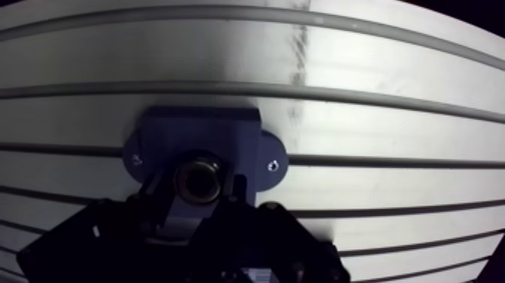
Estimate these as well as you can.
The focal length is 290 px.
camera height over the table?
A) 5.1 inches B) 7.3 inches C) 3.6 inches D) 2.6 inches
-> B
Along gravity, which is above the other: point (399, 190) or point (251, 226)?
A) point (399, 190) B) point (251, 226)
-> B
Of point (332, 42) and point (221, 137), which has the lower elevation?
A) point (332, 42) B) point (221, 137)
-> A
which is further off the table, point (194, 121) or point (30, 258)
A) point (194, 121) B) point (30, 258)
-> B
